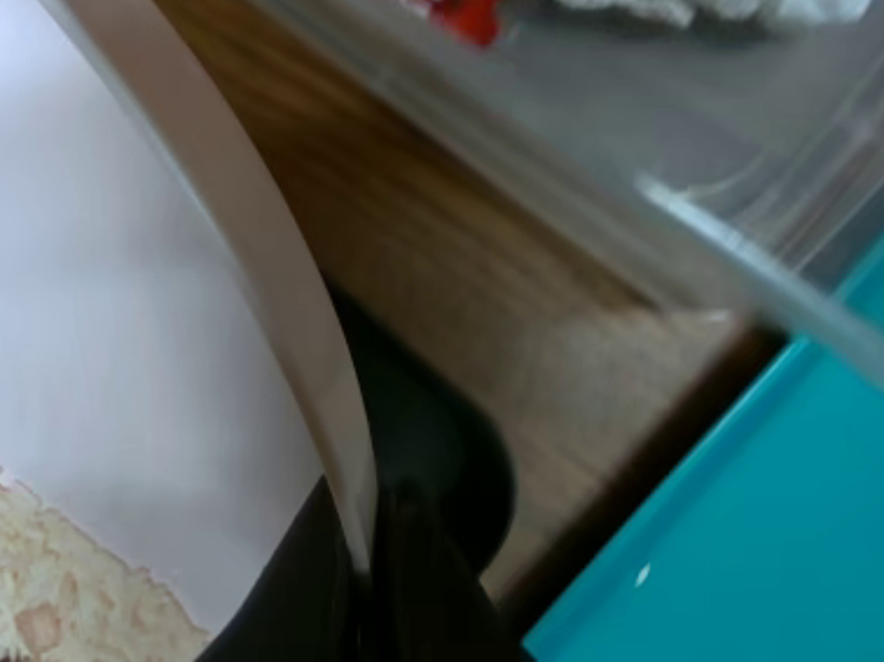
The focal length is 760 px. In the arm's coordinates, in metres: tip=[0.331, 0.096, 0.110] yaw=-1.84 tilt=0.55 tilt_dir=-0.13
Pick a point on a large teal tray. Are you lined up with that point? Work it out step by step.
Large teal tray: pixel (866, 529)
Spot straight below the gripper: (398, 415)
Gap right in the picture ≈ 0.120 m
Gap up in the picture ≈ -0.031 m
Picture right, in the arm's axes = (cos(yaw), sin(yaw)) = (cos(-1.84), sin(-1.84)) = (-0.266, -0.964)
Picture up, in the arm's axes = (-sin(yaw), cos(yaw)) = (0.964, -0.266)
Move = gap right × picture right + gap up × picture up = 0.120 × (-0.266, -0.964) + (-0.031) × (0.964, -0.266) = (-0.062, -0.107) m
Target = tip + move = (0.331, 0.096) + (-0.062, -0.107) = (0.269, -0.011) m
Distance to move = √((-0.062)² + (-0.107)²) = 0.124 m
Lined up (within 0.02 m)? 0.124 ≥ 0.02, so no
